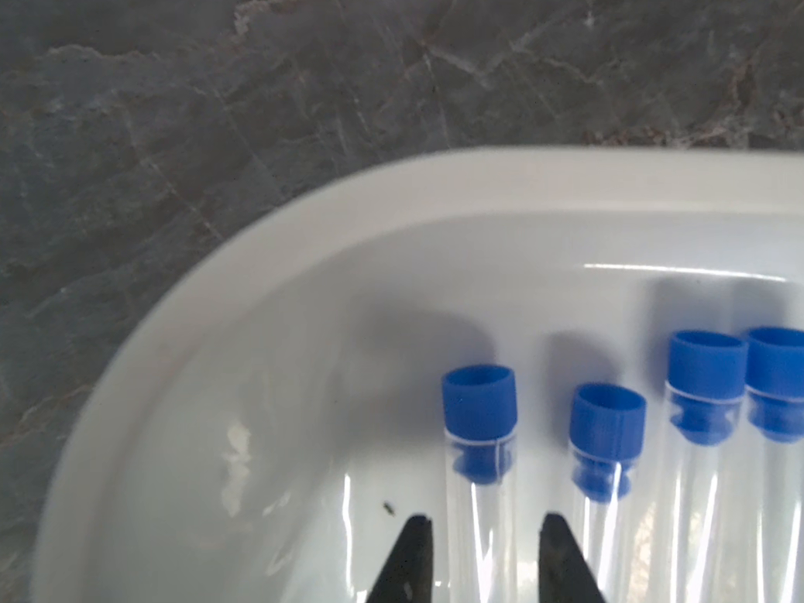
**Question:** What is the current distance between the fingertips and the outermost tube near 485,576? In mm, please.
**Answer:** Something like 31 mm.

